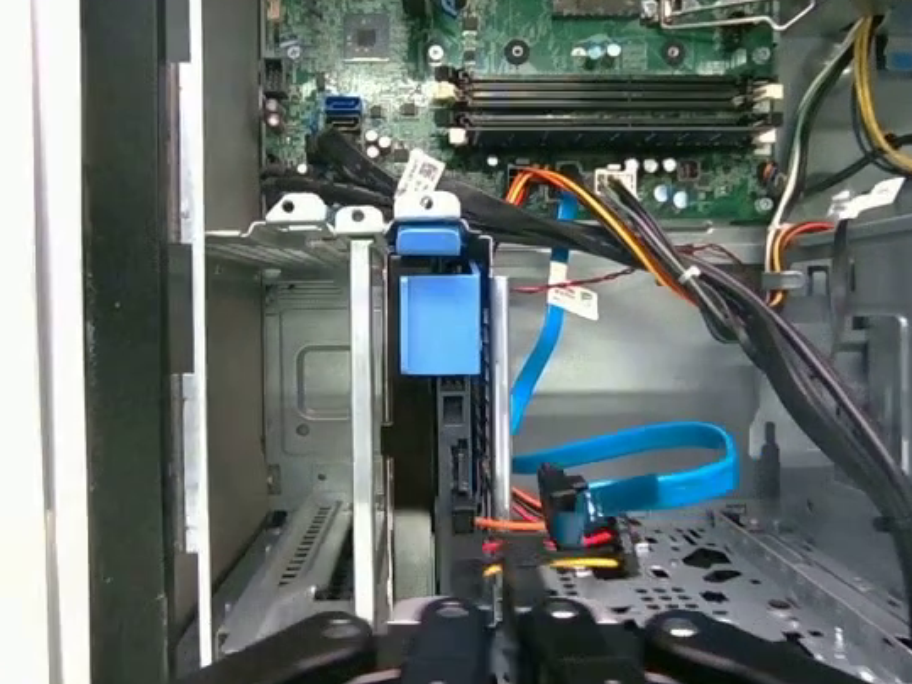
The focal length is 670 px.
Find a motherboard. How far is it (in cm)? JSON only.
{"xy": [483, 29], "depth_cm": 31.7}
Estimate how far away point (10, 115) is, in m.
0.33
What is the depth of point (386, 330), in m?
0.18
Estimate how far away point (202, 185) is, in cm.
16.5
